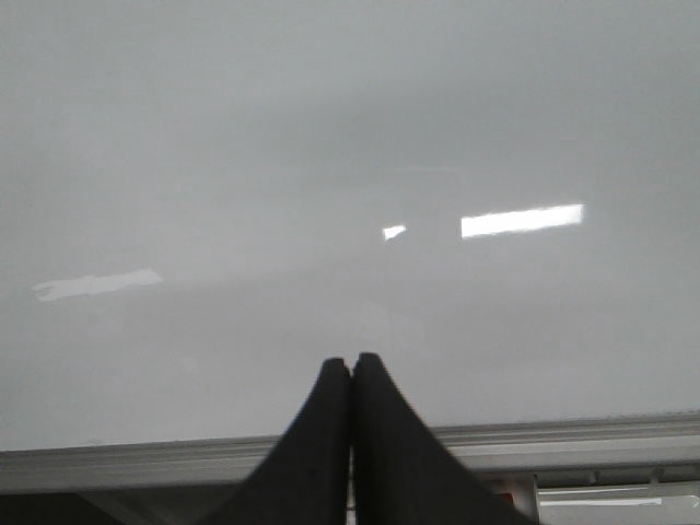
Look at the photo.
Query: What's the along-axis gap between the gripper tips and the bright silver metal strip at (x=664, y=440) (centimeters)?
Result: About 7.4 cm.
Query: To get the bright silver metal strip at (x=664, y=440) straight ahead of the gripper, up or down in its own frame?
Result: Down.
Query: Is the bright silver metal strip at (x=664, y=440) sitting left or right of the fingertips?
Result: Right.
